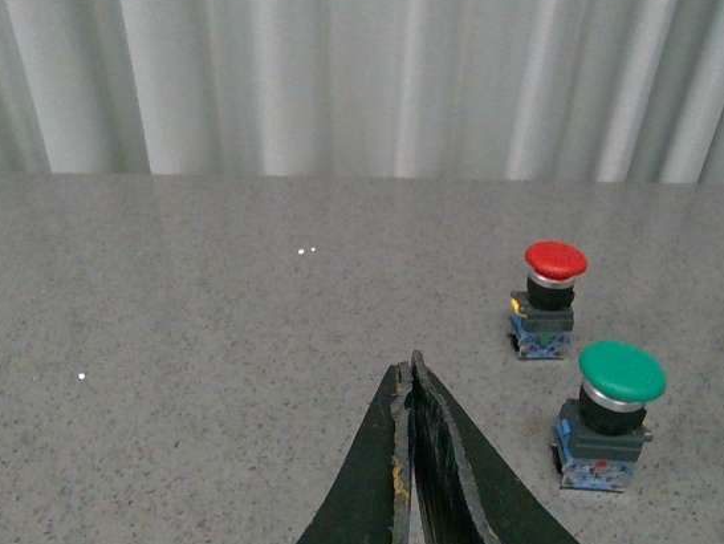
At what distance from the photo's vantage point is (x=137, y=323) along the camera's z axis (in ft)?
1.294

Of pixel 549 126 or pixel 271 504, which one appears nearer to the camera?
pixel 271 504

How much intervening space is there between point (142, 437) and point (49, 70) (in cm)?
49.1

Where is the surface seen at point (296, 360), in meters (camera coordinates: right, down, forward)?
(-0.045, 0.060, 0.362)

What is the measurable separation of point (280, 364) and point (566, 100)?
0.481 m

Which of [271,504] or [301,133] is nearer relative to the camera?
[271,504]

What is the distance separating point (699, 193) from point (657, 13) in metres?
0.211

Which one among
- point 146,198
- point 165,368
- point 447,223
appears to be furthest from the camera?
point 146,198

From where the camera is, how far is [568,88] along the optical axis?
0.619 metres

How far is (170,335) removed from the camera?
0.383 meters

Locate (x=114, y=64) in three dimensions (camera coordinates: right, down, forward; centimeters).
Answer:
(-29.4, -24.7, 61.6)

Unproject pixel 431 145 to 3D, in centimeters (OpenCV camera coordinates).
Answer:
(8.4, -15.4, 64.2)

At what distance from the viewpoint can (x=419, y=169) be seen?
654mm

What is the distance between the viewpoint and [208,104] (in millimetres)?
636

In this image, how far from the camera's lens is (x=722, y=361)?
0.370 meters

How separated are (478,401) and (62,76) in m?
0.585

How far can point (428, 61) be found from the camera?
1.943 feet

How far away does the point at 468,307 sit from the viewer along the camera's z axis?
1.374ft

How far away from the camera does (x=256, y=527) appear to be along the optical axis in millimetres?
258

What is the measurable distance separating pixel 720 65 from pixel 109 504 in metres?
0.706

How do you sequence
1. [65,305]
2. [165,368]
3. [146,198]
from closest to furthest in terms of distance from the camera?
[165,368] → [65,305] → [146,198]

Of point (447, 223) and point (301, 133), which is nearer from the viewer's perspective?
point (447, 223)

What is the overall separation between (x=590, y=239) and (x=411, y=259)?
0.185 metres
